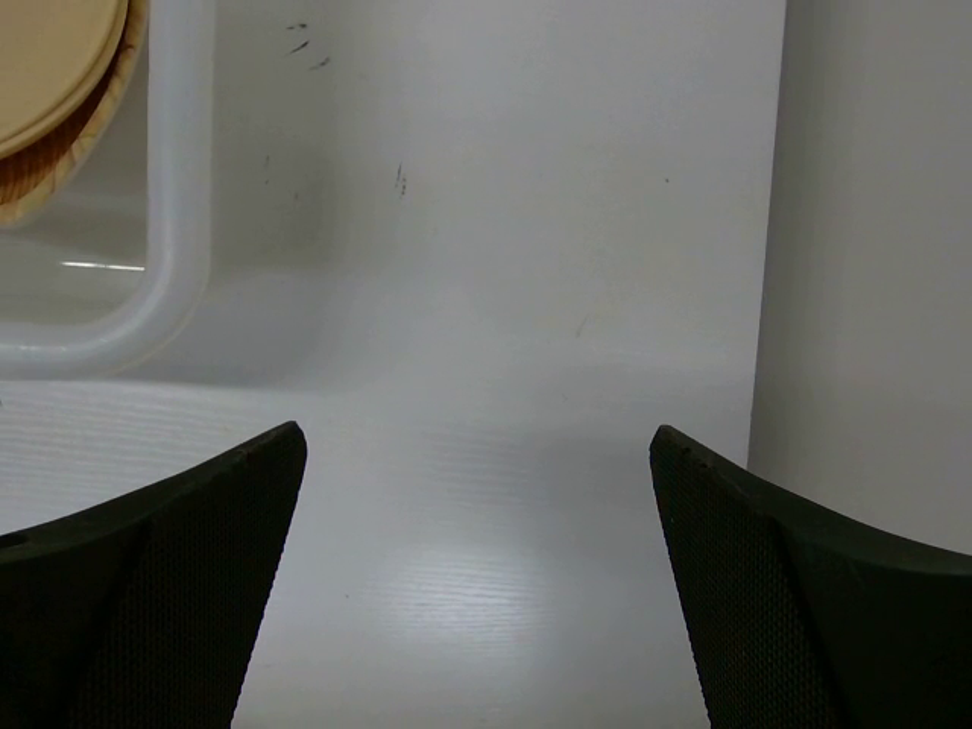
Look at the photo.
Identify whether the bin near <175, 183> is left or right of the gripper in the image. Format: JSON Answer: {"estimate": "left"}
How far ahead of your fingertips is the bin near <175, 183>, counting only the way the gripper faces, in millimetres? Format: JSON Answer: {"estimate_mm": 85}
